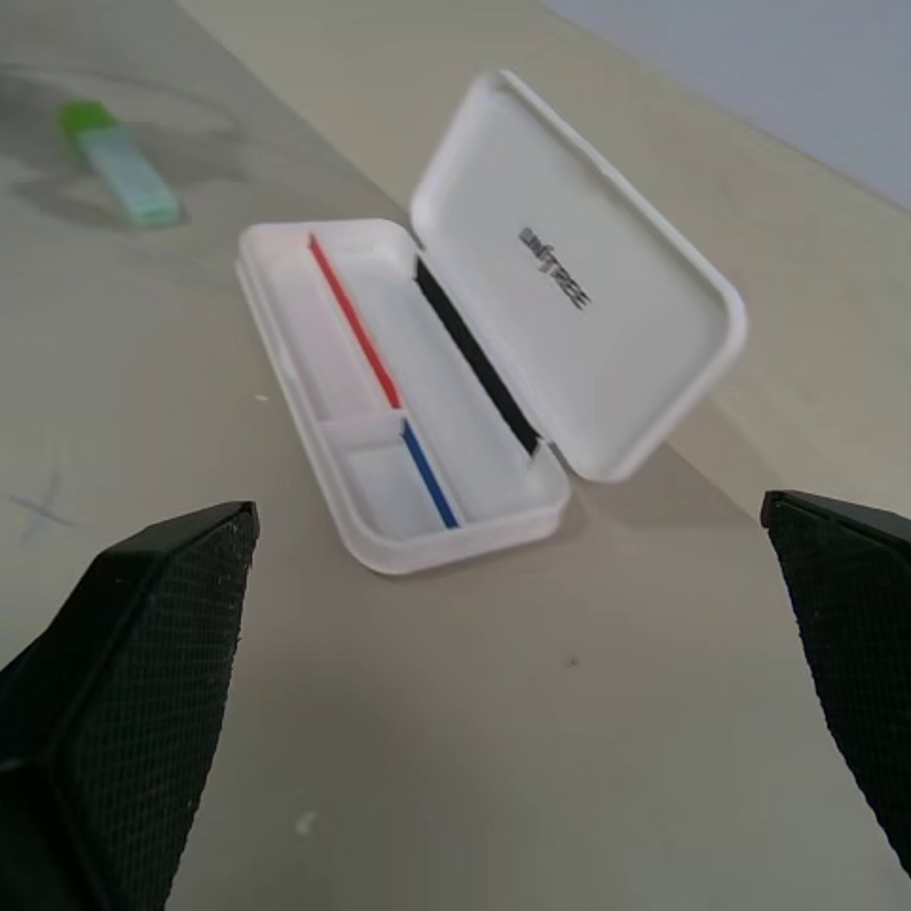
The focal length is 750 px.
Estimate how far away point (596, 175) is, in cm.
29.8
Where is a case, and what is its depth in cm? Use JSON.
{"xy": [427, 409], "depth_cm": 31.6}
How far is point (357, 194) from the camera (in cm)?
43.0
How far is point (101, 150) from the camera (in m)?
0.403
